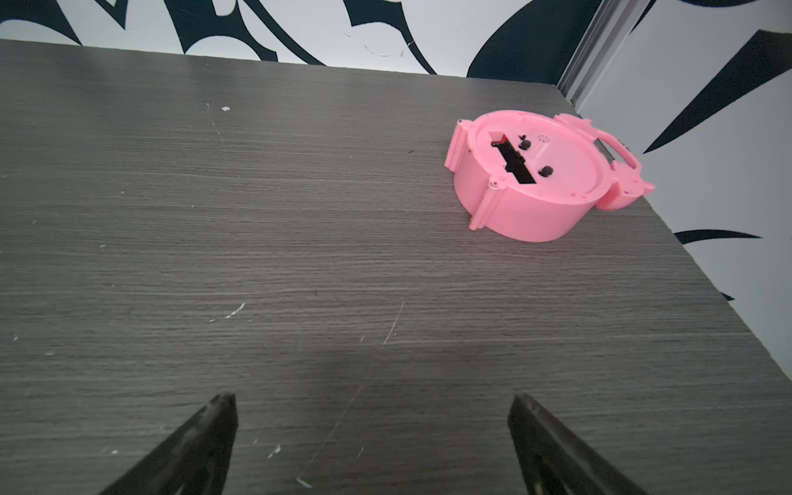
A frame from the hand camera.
I need to center on the pink round pig toy located at (535,175). Shift left or right?
Right.
In the end effector frame, what up/down move lines me up with the pink round pig toy located at (535,175)? Roughly is fine.
5 cm up.
